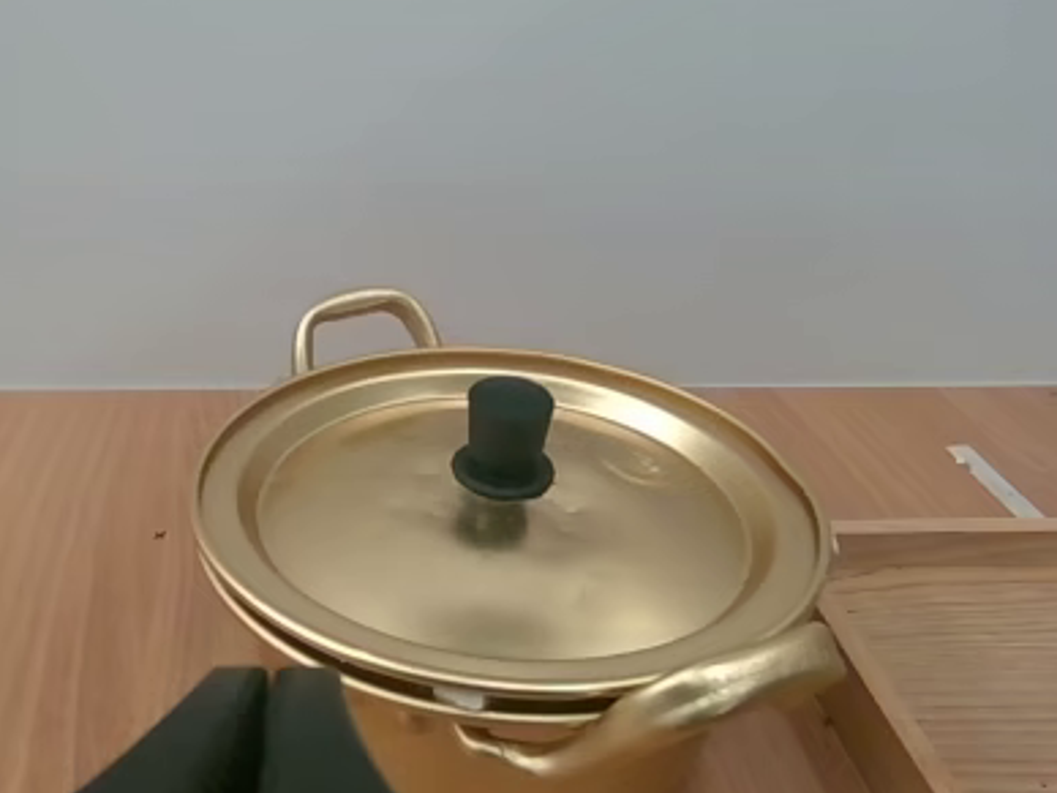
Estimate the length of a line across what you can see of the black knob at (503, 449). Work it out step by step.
Physical size ≈ 3.2 cm
Edge pixels: (503, 377), (503, 500)
Size in pixels = 500 - 377 = 123 px
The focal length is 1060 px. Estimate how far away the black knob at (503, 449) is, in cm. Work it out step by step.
Distance = focal length × physical size / size in pixels = 1060 × 3.2 / 123 = 27.6 cm
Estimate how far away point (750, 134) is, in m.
0.449
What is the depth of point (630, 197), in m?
0.461
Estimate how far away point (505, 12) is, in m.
0.417
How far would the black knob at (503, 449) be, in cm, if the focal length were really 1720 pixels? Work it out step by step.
Distance = focal length × physical size / size in pixels = 1720 × 3.2 / 123 = 44.7 cm
